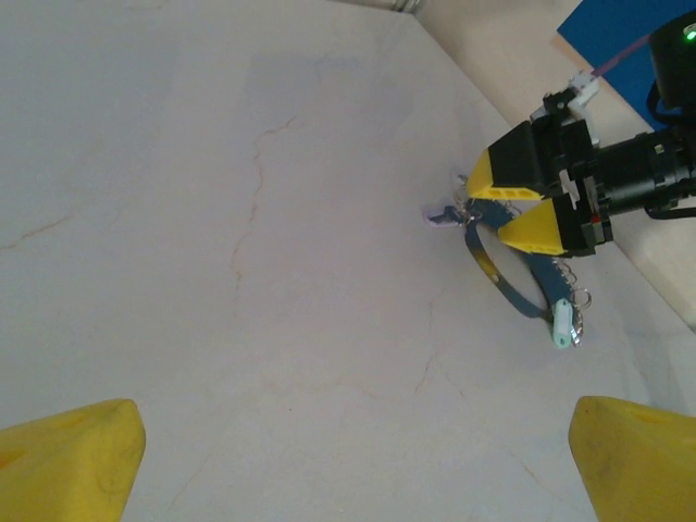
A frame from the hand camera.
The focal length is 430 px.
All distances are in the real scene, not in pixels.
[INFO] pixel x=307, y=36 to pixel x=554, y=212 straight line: 35.4 cm
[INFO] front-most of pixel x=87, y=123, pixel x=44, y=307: Pixel x=44, y=307
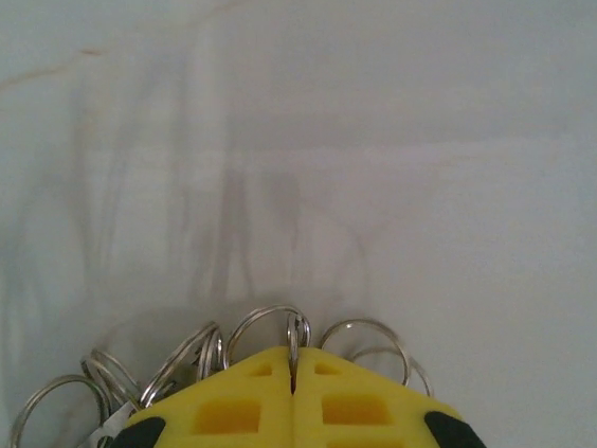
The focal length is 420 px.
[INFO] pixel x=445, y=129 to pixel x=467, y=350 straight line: 5.8 cm
